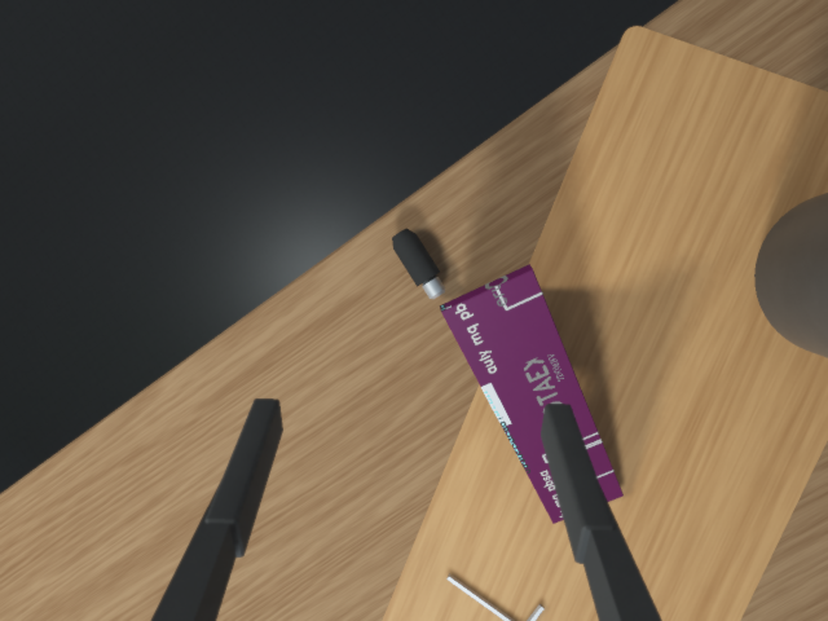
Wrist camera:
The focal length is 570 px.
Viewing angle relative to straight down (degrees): 7°
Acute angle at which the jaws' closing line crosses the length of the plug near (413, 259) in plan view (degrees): 56°
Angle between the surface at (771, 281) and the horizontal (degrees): 86°
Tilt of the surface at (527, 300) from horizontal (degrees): 30°
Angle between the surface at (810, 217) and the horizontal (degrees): 86°
